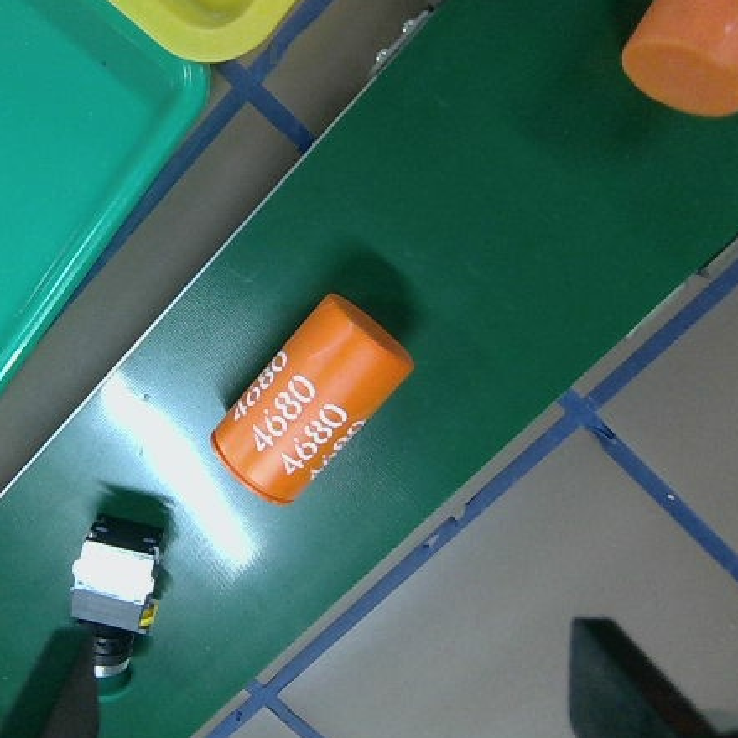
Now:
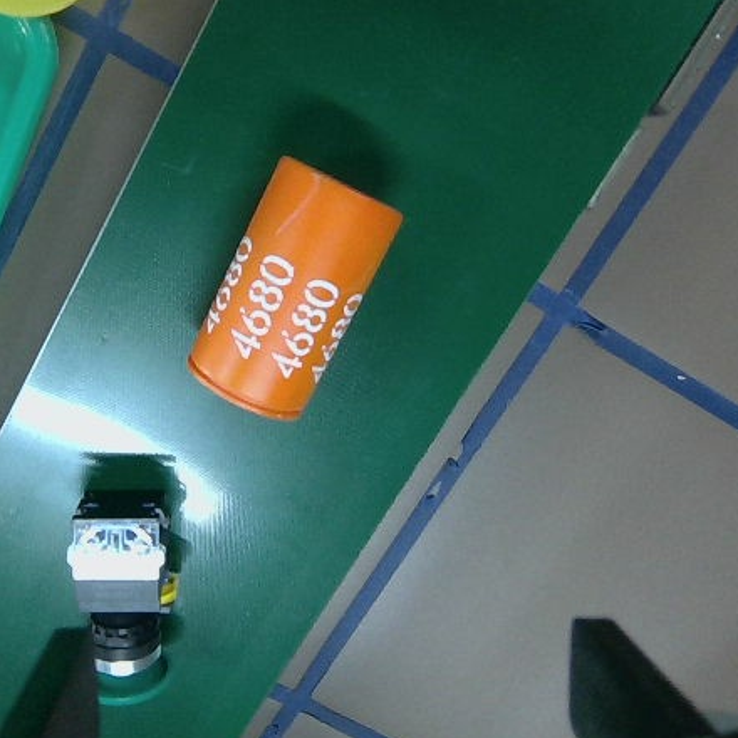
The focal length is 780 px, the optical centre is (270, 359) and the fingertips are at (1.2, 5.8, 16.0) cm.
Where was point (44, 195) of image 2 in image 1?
[161, 207]
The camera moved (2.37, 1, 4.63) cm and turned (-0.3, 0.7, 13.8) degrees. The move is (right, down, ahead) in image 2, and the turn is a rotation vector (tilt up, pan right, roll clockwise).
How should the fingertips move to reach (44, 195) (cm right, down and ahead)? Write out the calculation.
Same point in image 1: (161, 207)
Lens distortion: small
Without the rotation = (161, 207) rotated by (0.3, -0.7, -13.8) degrees = (118, 234)
Shift in x = 118 - 44 = 74 px
Pixels from centre = 118 - 270 = -152 px
Depth = (focal length × move right - pixels from centre × move ahead) / shift = (780 × 2.37 - (-152) × 4.63) / 74 = (1848.6 - (-703.76)) / 74 = 2552.36 / 74 = 34.5 cm
Right of the camera = (x - centre x) × depth / focal length = (44 - 270) × 34.5 / 780 = -10.0 cm
Down from the camera = (y - centre y) × depth / focal length = (195 - 359) × 34.5 / 780 = -7.3 cm
Offset = (right, down, depth) - fingertips = (-10.0, -7.3, 34.5) - (1.2, 5.8, 16.0) = (-11.2, -13.1, 18.5) cm
Between the fingers? no
